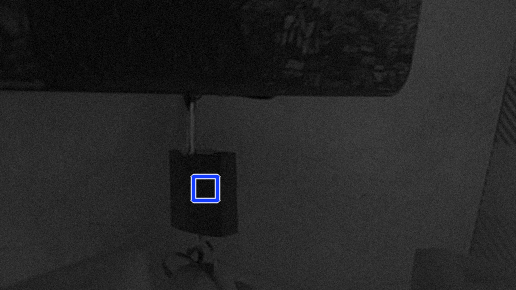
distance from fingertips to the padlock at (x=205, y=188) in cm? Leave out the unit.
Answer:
6.5
